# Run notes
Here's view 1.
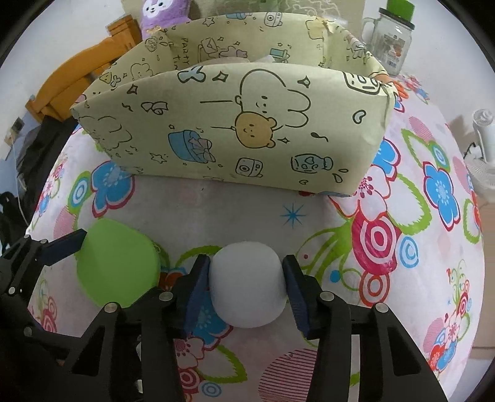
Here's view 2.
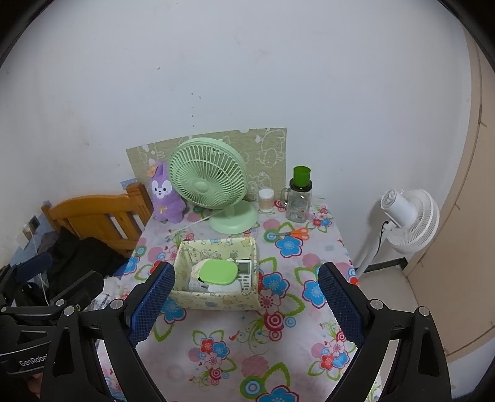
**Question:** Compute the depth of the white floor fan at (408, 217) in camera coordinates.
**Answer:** Around 55 cm.

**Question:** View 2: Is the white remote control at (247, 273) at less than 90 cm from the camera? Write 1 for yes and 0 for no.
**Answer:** 1

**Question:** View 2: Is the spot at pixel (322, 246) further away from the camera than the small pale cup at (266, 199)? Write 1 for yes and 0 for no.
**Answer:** 0

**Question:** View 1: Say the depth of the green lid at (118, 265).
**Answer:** About 11 cm from the camera.

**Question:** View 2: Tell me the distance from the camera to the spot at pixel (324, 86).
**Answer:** Its depth is about 47 cm.

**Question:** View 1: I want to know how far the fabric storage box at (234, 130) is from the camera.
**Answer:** Close to 9 cm.

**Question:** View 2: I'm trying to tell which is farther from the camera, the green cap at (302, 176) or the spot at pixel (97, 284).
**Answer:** I think the green cap at (302, 176).

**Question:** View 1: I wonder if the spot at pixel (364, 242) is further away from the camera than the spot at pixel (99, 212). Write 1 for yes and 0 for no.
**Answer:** 0

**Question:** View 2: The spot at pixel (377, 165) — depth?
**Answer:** The spot at pixel (377, 165) sits about 63 cm away.

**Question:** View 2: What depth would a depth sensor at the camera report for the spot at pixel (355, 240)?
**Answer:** Roughly 92 cm.

